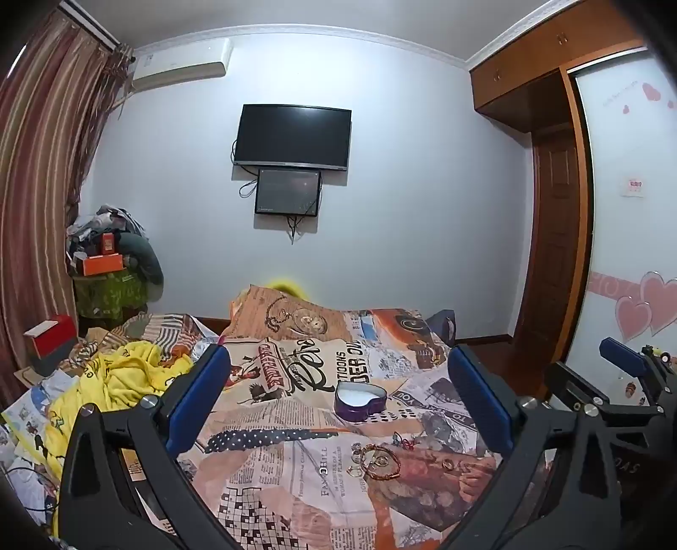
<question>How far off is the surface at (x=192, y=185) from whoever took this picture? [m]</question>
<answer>1.484 m</answer>
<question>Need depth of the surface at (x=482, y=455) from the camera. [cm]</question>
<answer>28.4 cm</answer>
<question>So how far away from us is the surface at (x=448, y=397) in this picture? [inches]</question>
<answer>18.6 in</answer>
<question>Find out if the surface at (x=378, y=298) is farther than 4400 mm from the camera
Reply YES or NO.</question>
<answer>NO</answer>
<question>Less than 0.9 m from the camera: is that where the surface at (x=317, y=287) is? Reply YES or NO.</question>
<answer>NO</answer>
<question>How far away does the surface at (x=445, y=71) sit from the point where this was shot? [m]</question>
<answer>1.564 m</answer>
